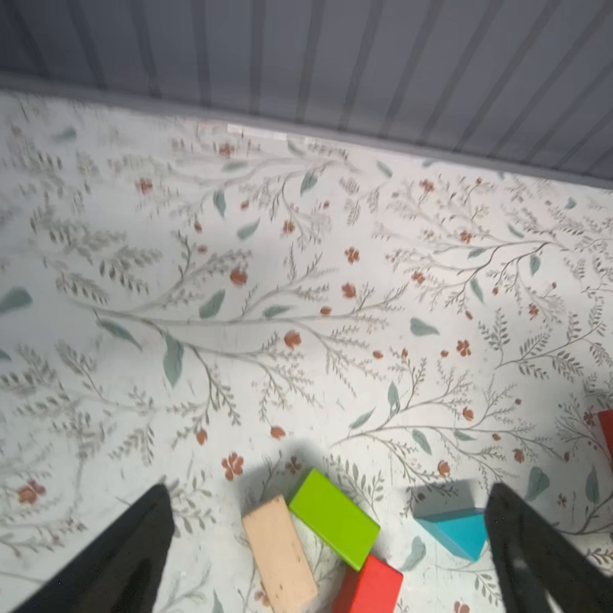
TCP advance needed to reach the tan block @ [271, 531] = 7 cm
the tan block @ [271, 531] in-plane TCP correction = Left 4 cm, down 13 cm
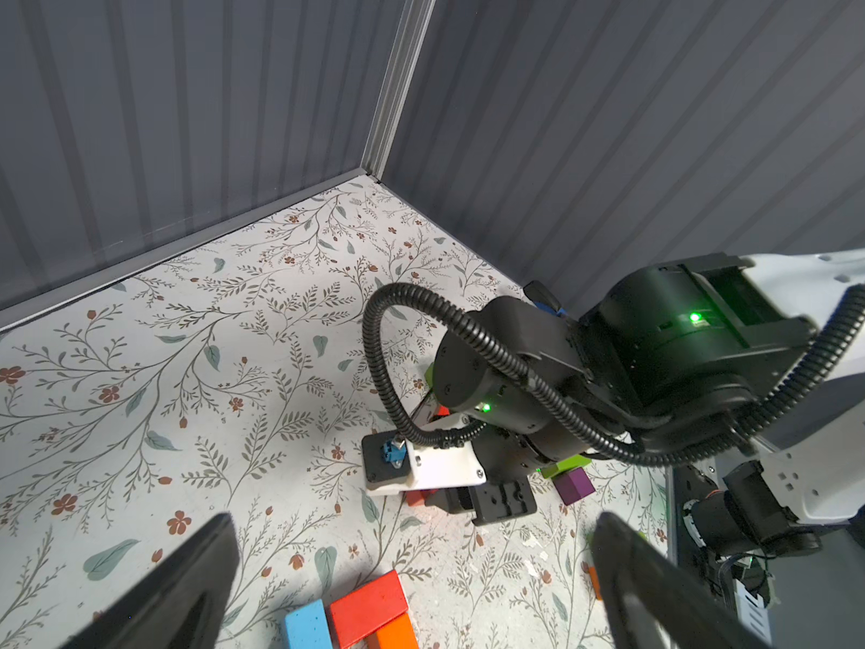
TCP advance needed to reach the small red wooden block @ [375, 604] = 10 cm
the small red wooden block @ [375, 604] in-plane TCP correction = Left 3 cm, down 23 cm
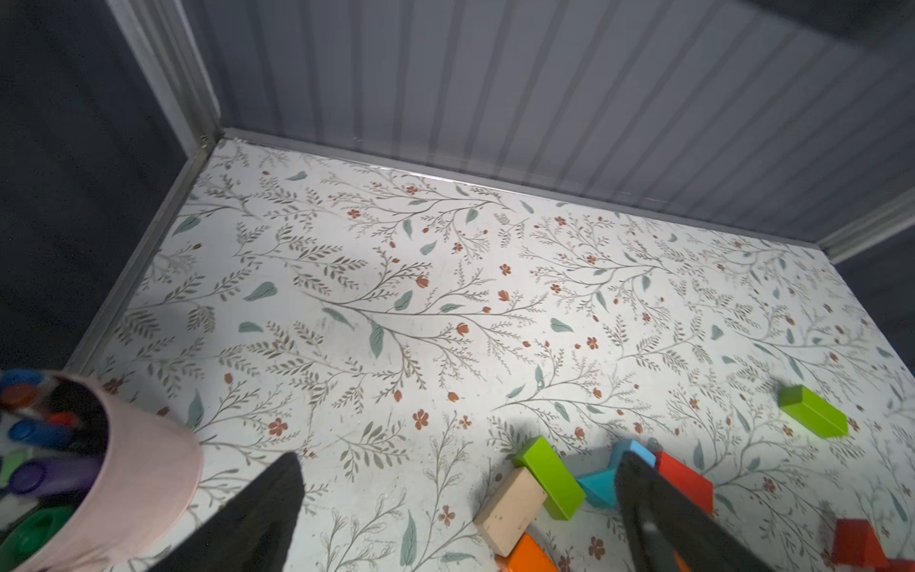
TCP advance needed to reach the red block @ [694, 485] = 14 cm
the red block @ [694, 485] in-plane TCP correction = Right 23 cm, down 22 cm
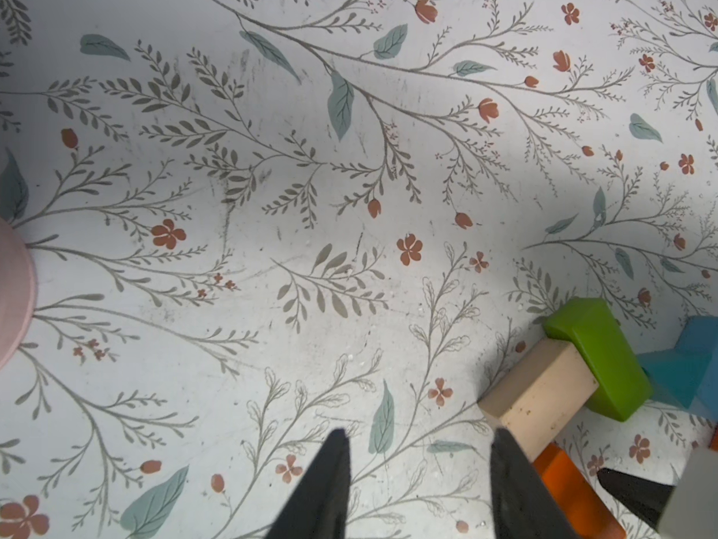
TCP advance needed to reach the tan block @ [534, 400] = 8 cm
